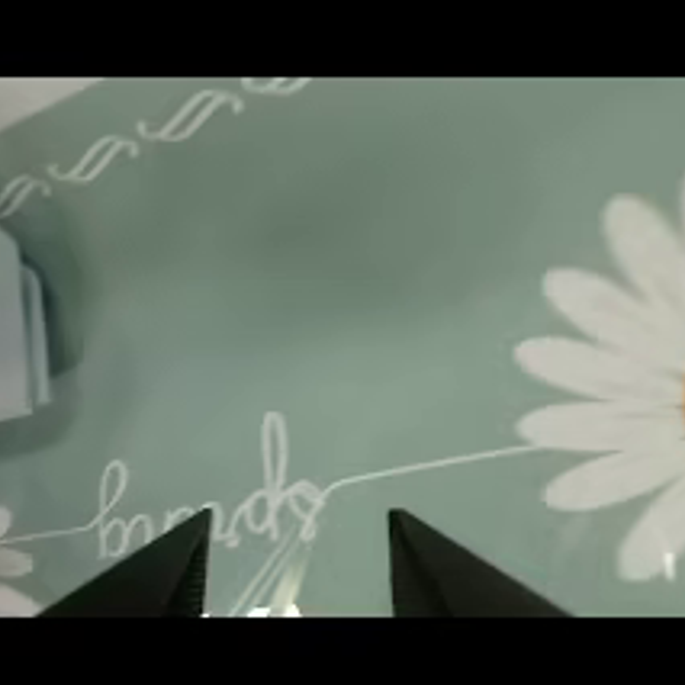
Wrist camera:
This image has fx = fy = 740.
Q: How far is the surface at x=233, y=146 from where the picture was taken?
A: About 21.8 cm from the camera.
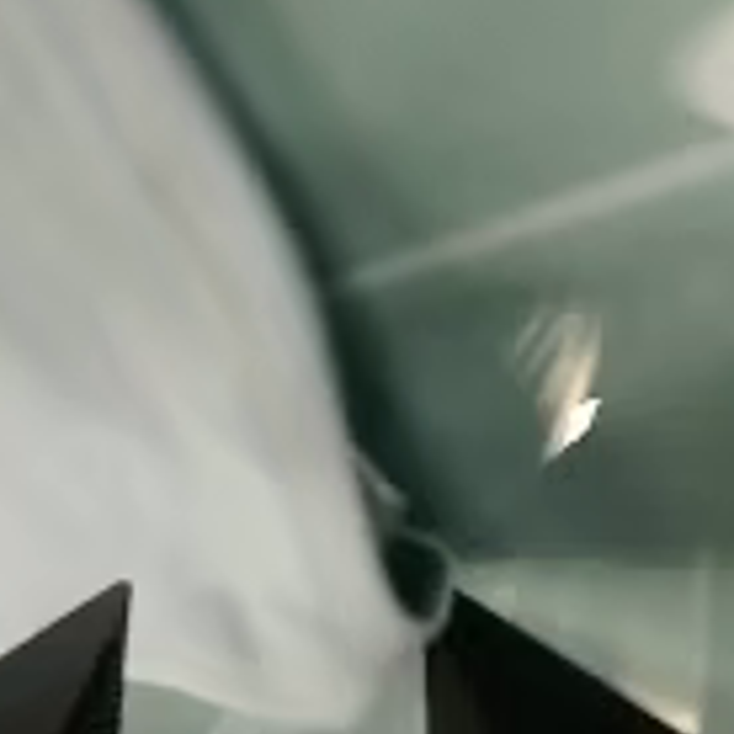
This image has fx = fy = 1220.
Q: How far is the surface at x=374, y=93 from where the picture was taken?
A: About 13.6 cm from the camera.
